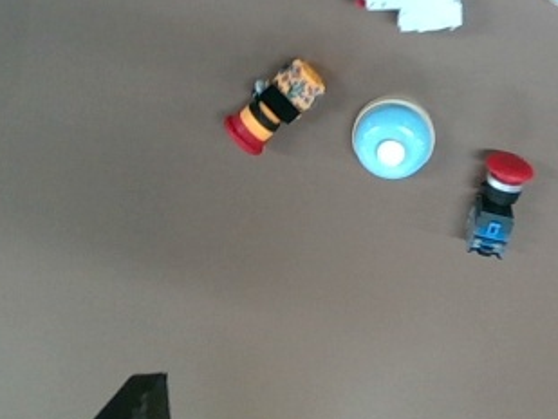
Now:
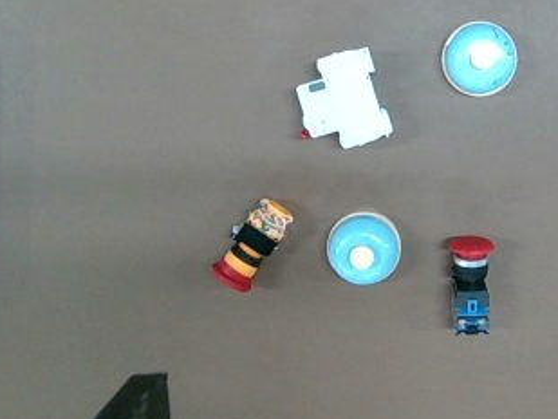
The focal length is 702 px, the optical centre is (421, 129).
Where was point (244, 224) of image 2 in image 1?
[270, 84]
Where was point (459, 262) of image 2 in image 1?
[492, 182]
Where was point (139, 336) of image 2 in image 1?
[132, 168]
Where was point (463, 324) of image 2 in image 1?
[478, 243]
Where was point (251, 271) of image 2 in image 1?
[266, 135]
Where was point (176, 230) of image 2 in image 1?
[191, 67]
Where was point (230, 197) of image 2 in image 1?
[258, 47]
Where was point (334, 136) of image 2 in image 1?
[394, 13]
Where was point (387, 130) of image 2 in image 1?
[454, 23]
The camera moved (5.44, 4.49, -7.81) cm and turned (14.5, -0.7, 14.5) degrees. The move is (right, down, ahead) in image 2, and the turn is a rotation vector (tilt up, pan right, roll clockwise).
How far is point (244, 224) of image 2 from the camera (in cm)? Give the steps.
Same point in image 1: (270, 84)
Lens distortion: small
With the camera's turn undone = (270, 84) rotated by (-14.5, 0.7, -14.5) degrees = (292, 301)
Disparity in y = 301 - 224 = 77 px
Pixels from centre = 301 - 129 = 172 px
Depth = (focal length * move down - pixels from centre * move ahead) / disparity = (702 * 4.49 - 172 * (-7.81)) / 77 = (3151.98 - (-1343.32)) / 77 = 4495.3 / 77 = 58.4 cm
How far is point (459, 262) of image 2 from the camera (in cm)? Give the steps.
Same point in image 1: (492, 182)
Lens distortion: small
With the camera's turn undone = (492, 182) rotated by (-14.5, 0.7, -14.5) degrees = (539, 344)
Disparity in y = 344 - 262 = 82 px
Pixels from centre = 344 - 129 = 215 px
Depth = (focal length * move down - pixels from centre * move ahead) / disparity = (702 * 4.49 - 215 * (-7.81)) / 82 = (3151.98 - (-1679.15)) / 82 = 4831.13 / 82 = 58.9 cm
